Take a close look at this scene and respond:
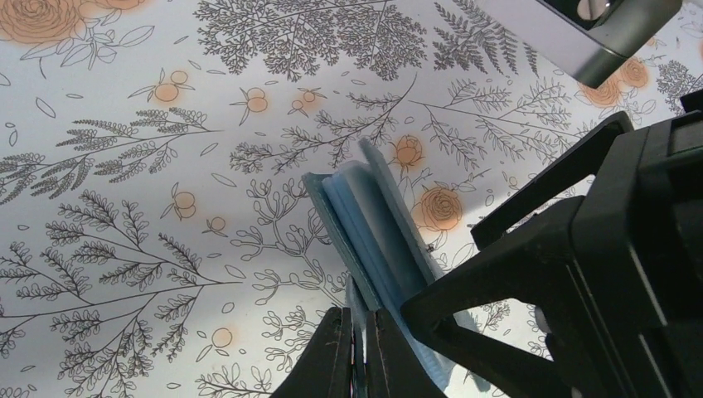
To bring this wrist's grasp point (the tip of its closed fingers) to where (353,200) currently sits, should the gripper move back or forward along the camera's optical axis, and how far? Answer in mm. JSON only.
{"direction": "forward", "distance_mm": 40}

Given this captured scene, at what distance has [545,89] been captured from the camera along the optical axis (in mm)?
258

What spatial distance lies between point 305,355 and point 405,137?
0.567ft

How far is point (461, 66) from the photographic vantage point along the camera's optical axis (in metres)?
0.244

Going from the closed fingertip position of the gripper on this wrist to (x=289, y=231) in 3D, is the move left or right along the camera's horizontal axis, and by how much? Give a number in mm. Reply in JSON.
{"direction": "left", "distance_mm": 35}

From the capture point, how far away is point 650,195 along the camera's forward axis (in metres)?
0.073

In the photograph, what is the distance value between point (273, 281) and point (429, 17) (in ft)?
0.662

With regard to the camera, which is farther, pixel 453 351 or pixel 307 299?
pixel 307 299

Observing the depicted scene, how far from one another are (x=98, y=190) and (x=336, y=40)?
157mm

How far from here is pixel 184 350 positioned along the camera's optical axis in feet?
0.542

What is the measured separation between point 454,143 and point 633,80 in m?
0.178

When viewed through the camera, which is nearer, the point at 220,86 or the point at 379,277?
the point at 379,277

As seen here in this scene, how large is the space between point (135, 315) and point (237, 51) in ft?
0.488

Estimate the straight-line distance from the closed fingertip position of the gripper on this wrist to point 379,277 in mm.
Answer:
39

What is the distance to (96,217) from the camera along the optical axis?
0.169 metres

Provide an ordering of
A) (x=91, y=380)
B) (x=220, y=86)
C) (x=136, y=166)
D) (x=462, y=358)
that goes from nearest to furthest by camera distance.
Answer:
1. (x=462, y=358)
2. (x=91, y=380)
3. (x=136, y=166)
4. (x=220, y=86)

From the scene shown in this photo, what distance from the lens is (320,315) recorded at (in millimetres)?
184

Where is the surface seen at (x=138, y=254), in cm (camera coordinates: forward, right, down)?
(17.0, -10.2, 2.7)

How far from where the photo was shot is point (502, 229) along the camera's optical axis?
169 millimetres

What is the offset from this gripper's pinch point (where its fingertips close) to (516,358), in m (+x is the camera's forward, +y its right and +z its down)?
(0.014, 0.048, 0.015)

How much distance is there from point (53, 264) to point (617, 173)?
21.5cm

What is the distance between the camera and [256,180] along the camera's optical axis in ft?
0.630

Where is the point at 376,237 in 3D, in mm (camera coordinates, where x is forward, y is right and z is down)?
(135, 9, 15)

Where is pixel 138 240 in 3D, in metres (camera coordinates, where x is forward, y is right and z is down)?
(0.171, -0.103, 0.020)

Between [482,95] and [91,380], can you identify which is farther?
[482,95]

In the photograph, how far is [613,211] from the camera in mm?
66

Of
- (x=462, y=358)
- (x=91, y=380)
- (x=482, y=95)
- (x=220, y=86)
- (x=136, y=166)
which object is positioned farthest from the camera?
(x=482, y=95)
